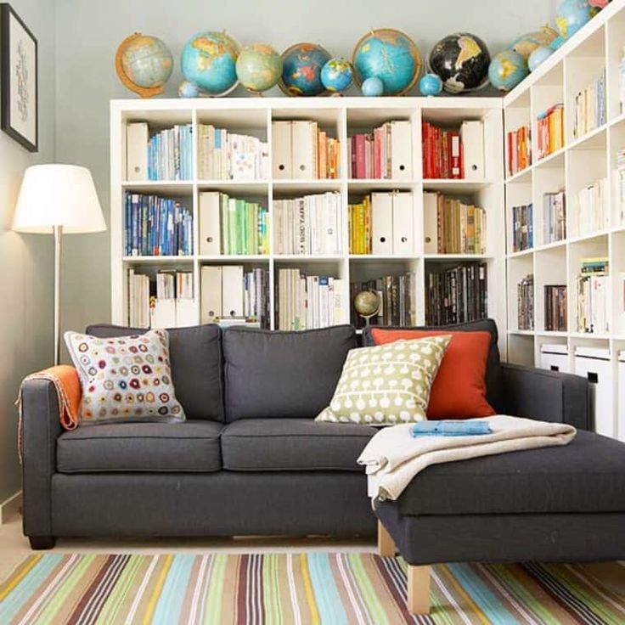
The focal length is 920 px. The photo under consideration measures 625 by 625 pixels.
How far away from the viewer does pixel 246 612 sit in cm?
259

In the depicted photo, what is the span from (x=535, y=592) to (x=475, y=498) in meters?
0.43

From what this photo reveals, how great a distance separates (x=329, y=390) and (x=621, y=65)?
169 cm

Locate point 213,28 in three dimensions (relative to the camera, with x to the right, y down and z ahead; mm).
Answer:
(-513, -1473, 4785)

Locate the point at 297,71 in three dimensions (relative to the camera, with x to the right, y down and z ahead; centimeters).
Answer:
(-7, -117, 448)

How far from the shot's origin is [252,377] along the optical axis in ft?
12.9

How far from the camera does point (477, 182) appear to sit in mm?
4516

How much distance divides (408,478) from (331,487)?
2.69ft

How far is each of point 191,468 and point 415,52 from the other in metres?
2.40

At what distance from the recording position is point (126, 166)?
14.8 ft

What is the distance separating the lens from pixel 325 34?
4789 millimetres

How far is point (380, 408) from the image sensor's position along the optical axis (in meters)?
3.46

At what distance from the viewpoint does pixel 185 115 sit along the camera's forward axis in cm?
448

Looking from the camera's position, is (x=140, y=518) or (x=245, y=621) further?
(x=140, y=518)

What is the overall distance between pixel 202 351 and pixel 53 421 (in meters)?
0.81

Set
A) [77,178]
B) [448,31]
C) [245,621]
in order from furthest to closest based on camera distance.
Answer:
[448,31]
[77,178]
[245,621]

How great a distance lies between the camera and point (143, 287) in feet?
14.8

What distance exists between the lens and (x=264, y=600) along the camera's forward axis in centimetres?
270

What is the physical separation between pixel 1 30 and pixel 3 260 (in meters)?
0.95

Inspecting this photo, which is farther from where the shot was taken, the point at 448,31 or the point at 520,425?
the point at 448,31

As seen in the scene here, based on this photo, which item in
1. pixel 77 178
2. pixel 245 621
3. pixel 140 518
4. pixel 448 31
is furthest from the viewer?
pixel 448 31

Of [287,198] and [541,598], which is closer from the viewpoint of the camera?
[541,598]

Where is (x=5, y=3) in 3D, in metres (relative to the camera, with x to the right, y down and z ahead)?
(-1.28, -1.29, 3.86)
